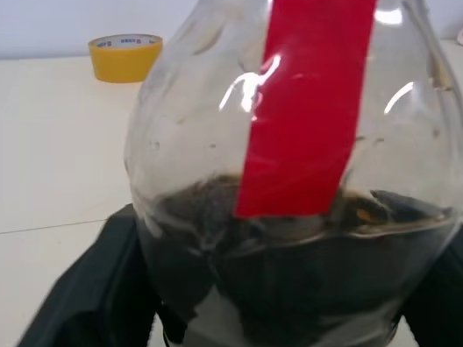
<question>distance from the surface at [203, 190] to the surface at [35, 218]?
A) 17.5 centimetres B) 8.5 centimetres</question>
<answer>A</answer>
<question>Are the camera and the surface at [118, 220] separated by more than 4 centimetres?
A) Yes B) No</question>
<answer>A</answer>
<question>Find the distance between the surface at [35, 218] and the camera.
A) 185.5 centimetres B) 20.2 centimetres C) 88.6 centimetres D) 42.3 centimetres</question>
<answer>B</answer>
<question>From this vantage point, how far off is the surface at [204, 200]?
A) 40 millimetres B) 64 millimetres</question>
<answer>B</answer>
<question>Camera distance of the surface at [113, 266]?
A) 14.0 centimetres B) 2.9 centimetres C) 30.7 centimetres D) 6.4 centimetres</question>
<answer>D</answer>
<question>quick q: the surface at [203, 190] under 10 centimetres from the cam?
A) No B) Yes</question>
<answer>B</answer>
